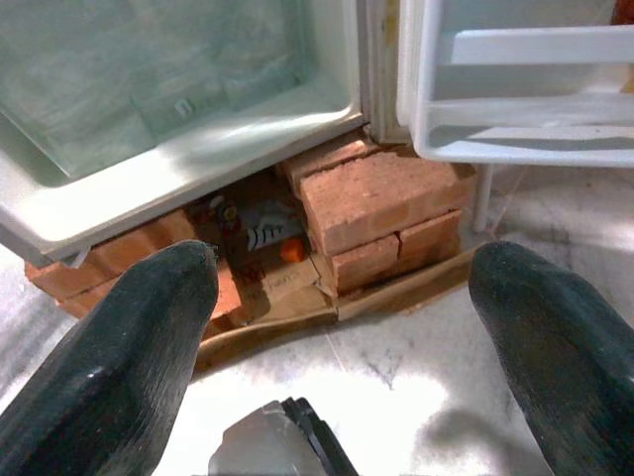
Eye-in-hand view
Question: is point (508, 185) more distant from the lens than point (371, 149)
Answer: yes

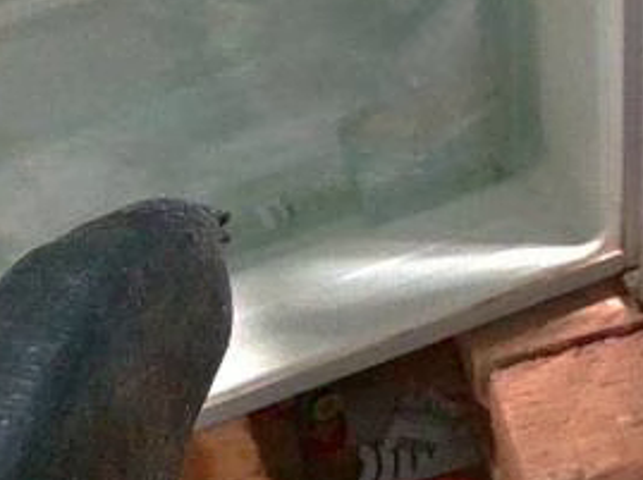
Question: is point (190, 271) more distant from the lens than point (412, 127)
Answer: no

